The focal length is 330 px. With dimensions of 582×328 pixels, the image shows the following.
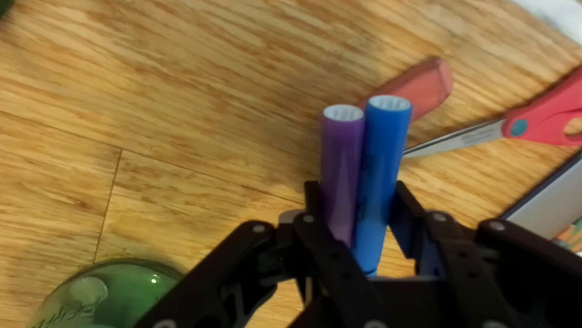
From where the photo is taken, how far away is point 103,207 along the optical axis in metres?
0.174

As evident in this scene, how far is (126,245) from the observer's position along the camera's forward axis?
0.611 feet

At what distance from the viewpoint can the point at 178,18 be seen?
5.58 inches

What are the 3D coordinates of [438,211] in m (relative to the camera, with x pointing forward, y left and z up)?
(0.130, -0.056, -0.018)

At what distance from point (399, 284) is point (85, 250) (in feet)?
0.561

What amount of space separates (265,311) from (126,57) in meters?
0.176

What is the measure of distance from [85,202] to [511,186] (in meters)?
0.242

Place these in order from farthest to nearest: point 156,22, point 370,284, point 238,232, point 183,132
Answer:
point 183,132 > point 156,22 > point 238,232 > point 370,284

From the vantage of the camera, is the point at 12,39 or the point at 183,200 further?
the point at 183,200

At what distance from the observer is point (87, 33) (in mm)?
139

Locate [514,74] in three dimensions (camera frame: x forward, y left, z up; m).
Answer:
(0.172, -0.114, 0.047)

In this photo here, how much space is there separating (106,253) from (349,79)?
0.532ft

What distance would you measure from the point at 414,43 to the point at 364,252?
0.104m

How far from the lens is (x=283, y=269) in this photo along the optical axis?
0.396ft

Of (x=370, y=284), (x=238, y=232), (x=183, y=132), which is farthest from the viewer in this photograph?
(x=183, y=132)

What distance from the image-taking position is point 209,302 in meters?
0.086

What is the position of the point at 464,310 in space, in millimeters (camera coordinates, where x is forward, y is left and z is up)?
(74, -38, -32)

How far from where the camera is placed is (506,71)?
0.171 metres

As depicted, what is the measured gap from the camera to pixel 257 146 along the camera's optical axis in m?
0.170

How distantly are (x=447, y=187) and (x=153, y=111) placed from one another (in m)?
0.167

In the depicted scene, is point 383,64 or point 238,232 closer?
point 238,232

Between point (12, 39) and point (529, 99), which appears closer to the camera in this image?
point (12, 39)

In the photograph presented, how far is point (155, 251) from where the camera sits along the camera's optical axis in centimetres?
19.1
